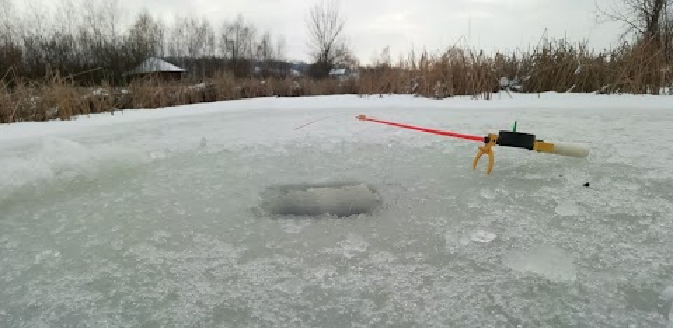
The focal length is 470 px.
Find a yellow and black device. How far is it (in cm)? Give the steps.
Position in the image: (499, 140)
Edges: (359, 118), (586, 154)
Size in the image = √((586 - 359)² + (154 - 118)²) = 230 px
Real size ≈ 37.5 cm
Depth = focal length · real size / size in the image = 470 · 37.5 / 230 = 76.6 cm
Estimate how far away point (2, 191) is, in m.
0.809
